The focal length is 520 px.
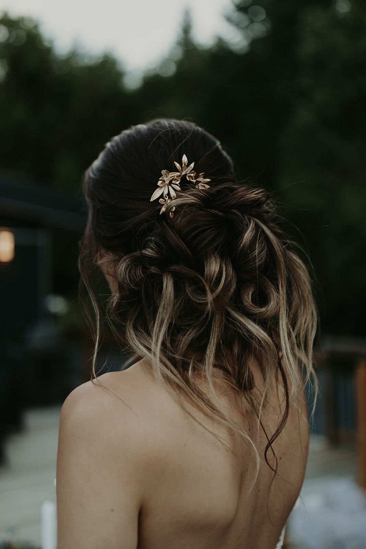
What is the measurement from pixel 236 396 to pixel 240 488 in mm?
176

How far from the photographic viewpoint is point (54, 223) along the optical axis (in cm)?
880

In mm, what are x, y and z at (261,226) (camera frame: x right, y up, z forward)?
(167, 101, 1106)

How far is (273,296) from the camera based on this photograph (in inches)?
43.6

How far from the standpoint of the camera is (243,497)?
1030mm

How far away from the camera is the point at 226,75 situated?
1303 centimetres

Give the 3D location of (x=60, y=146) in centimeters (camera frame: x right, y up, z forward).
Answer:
(-419, 437, 1783)

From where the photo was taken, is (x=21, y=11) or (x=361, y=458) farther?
(x=21, y=11)

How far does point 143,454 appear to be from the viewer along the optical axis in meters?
0.87

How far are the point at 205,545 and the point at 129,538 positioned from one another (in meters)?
0.17

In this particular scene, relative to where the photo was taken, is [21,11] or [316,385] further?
[21,11]

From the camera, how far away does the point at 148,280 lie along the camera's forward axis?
1.06m

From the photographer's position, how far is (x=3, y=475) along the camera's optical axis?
15.0 feet

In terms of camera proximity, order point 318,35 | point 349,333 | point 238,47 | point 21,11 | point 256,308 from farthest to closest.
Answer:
point 21,11, point 238,47, point 349,333, point 318,35, point 256,308

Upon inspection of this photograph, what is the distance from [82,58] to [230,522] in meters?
21.2

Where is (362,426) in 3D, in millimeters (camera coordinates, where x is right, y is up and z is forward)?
(1400, -1190, 4078)

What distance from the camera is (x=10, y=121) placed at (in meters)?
17.4

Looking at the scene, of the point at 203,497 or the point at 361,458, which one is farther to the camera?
the point at 361,458

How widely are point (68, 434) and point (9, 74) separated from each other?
20.3 meters

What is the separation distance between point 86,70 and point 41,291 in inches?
478

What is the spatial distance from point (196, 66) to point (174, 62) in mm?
2860

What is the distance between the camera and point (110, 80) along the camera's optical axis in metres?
18.7

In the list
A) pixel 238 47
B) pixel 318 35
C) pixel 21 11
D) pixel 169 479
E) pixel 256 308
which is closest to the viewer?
pixel 169 479
